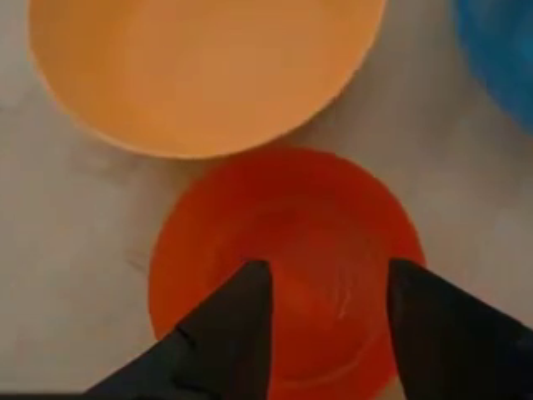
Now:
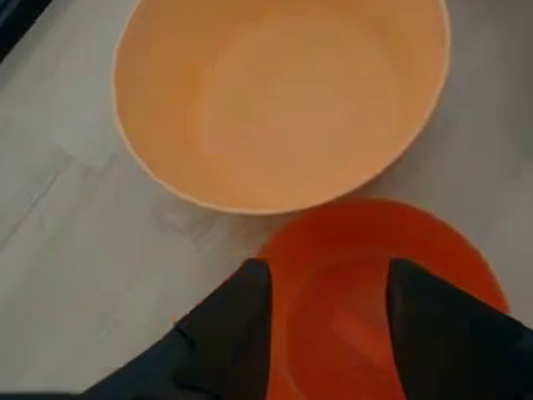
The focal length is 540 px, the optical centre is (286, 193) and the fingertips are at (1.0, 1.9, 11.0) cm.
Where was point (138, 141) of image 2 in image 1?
[54, 77]
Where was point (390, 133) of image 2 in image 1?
[320, 80]
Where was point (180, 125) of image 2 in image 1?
[102, 63]
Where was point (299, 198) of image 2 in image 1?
[228, 143]
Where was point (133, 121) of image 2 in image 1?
[49, 55]
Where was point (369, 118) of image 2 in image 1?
[300, 66]
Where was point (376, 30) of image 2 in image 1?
out of view
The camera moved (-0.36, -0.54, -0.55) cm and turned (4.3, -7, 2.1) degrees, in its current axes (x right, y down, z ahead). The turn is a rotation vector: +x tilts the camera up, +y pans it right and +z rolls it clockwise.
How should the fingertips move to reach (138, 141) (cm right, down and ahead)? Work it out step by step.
In image 1: (54, 77)
Lens distortion: small, but the parallax is too slight for a reliable depth
Depth by eye ≈ 26.4 cm
Right of the camera = (x − centre x) × depth ÷ focal length = (138 − 286) × 26.4 ÷ 540 = -7.2 cm
Down from the camera = (y − centre y) × depth ÷ focal length = (141 − 193) × 26.4 ÷ 540 = -2.5 cm
Offset = (right, down, depth) − fingertips = (-7.2, -2.5, 26.4) − (1.0, 1.9, 11.0) = (-8.2, -4.4, 15.4) cm
Would closing now pinch that exact spot? no
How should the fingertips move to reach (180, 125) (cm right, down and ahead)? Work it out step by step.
In image 1: (102, 63)
Lens distortion: small, but the parallax is too slight for a reliable depth
Depth by eye ≈ 30.1 cm
Right of the camera = (x − centre x) × depth ÷ focal length = (180 − 286) × 30.1 ÷ 540 = -5.9 cm
Down from the camera = (y − centre y) × depth ÷ focal length = (125 − 193) × 30.1 ÷ 540 = -3.8 cm
Offset = (right, down, depth) − fingertips = (-5.9, -3.8, 30.1) − (1.0, 1.9, 11.0) = (-6.9, -5.7, 19.1) cm
Would closing now pinch that exact spot? no
